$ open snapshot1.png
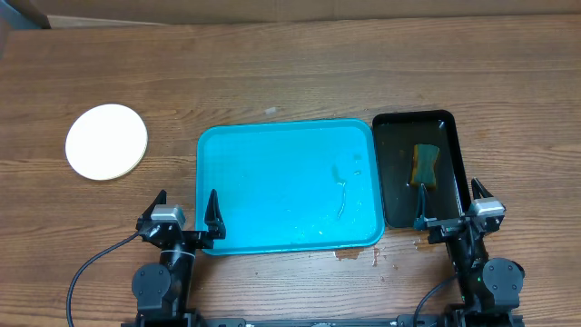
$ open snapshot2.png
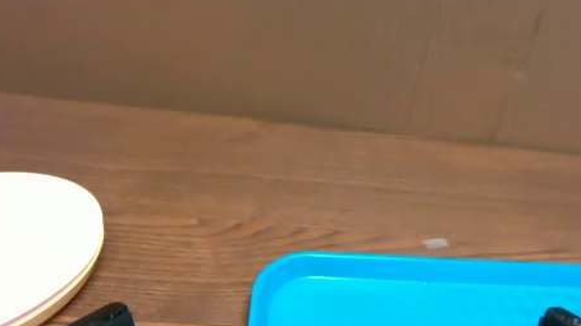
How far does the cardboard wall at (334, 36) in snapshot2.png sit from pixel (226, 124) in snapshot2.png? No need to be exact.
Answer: 0.19 m.
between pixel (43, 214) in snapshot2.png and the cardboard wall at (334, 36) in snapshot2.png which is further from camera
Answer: The cardboard wall at (334, 36) in snapshot2.png.
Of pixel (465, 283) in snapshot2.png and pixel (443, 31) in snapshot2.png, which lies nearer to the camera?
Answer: Pixel (465, 283) in snapshot2.png.
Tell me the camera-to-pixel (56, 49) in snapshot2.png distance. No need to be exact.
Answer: 0.60 m.
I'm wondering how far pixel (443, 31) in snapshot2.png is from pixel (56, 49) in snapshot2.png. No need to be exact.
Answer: 0.53 m.
